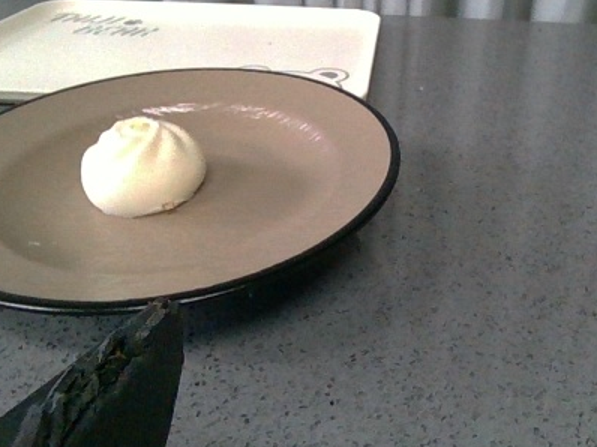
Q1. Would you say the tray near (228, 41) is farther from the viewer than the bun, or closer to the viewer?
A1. Farther.

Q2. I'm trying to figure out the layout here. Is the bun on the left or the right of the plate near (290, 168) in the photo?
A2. Left.

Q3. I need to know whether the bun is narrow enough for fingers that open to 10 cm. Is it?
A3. Yes.

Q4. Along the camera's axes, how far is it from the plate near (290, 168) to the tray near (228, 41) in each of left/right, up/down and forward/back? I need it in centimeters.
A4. Left by 9.7 cm, up by 13.7 cm, forward by 28.3 cm.

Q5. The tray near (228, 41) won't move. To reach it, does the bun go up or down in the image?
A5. Up.

